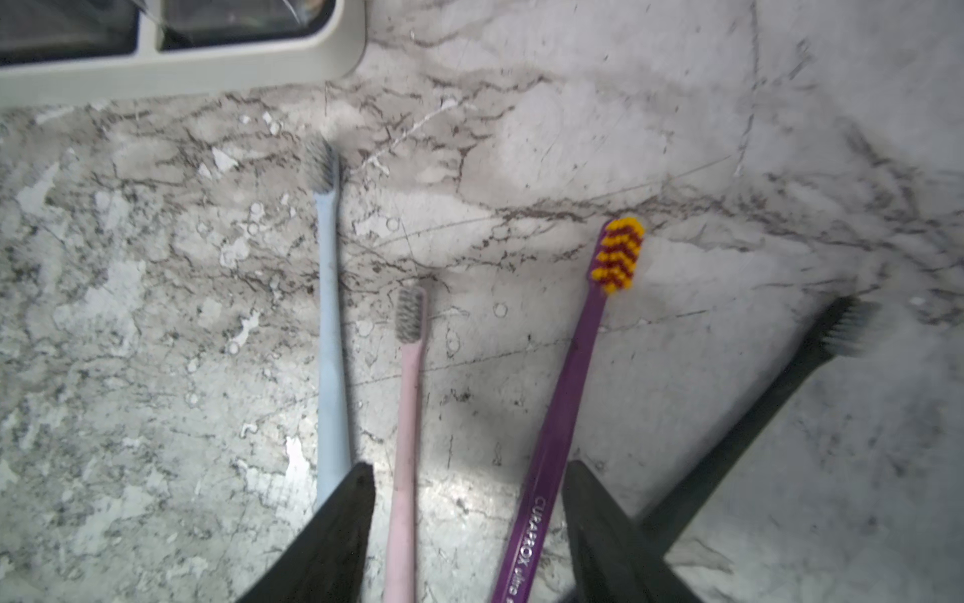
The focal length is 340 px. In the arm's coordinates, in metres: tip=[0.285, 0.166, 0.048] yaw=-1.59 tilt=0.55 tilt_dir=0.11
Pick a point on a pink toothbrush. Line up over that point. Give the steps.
Pink toothbrush: pixel (410, 418)
Spot straight below the gripper: (478, 442)
Gap right in the image ≈ -0.027 m
Gap up in the image ≈ 0.007 m
Image right, in the arm's axes = (cos(yaw), sin(yaw)) = (cos(-1.59), sin(-1.59)) = (-0.019, -1.000)
Image up, in the arm's axes = (-sin(yaw), cos(yaw)) = (1.000, -0.019)
Move = gap right · image right + gap up · image up = -0.027 · (-0.019, -1.000) + 0.007 · (1.000, -0.019) = (0.008, 0.027) m
Goal = tip + move = (0.285, 0.166) + (0.008, 0.027) = (0.293, 0.193) m
Distance to move = √(0.008² + 0.027²) = 0.028 m
Already lined up (within 0.02 m)? 0.028 ≥ 0.02, so no
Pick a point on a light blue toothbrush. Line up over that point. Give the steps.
Light blue toothbrush: pixel (329, 313)
Spot straight below the gripper: (478, 442)
Gap right in the image ≈ -0.060 m
Gap up in the image ≈ 0.046 m
Image right, in the arm's axes = (cos(yaw), sin(yaw)) = (cos(-1.59), sin(-1.59)) = (-0.019, -1.000)
Image up, in the arm's axes = (-sin(yaw), cos(yaw)) = (1.000, -0.019)
Move = gap right · image right + gap up · image up = -0.060 · (-0.019, -1.000) + 0.046 · (1.000, -0.019) = (0.047, 0.059) m
Goal = tip + move = (0.285, 0.166) + (0.047, 0.059) = (0.332, 0.225) m
Distance to move = √(0.047² + 0.059²) = 0.075 m
Already lined up (within 0.02 m)? 0.075 ≥ 0.02, so no
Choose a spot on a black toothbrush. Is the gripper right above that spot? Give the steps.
Black toothbrush: pixel (755, 418)
Spot straight below the gripper: (478, 442)
Gap right in the image ≈ 0.098 m
Gap up in the image ≈ 0.012 m
Image right, in the arm's axes = (cos(yaw), sin(yaw)) = (cos(-1.59), sin(-1.59)) = (-0.019, -1.000)
Image up, in the arm's axes = (-sin(yaw), cos(yaw)) = (1.000, -0.019)
Move = gap right · image right + gap up · image up = 0.098 · (-0.019, -1.000) + 0.012 · (1.000, -0.019) = (0.010, -0.098) m
Goal = tip + move = (0.285, 0.166) + (0.010, -0.098) = (0.295, 0.068) m
Distance to move = √(0.010² + (-0.098)²) = 0.099 m
Lined up (within 0.02 m)? 0.099 ≥ 0.02, so no
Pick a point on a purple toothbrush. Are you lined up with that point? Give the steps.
Purple toothbrush: pixel (563, 418)
Spot straight below the gripper: (478, 442)
Gap right in the image ≈ 0.031 m
Gap up in the image ≈ 0.011 m
Image right, in the arm's axes = (cos(yaw), sin(yaw)) = (cos(-1.59), sin(-1.59)) = (-0.019, -1.000)
Image up, in the arm's axes = (-sin(yaw), cos(yaw)) = (1.000, -0.019)
Move = gap right · image right + gap up · image up = 0.031 · (-0.019, -1.000) + 0.011 · (1.000, -0.019) = (0.010, -0.031) m
Goal = tip + move = (0.285, 0.166) + (0.010, -0.031) = (0.295, 0.135) m
Distance to move = √(0.010² + (-0.031)²) = 0.033 m
Lined up (within 0.02 m)? 0.033 ≥ 0.02, so no
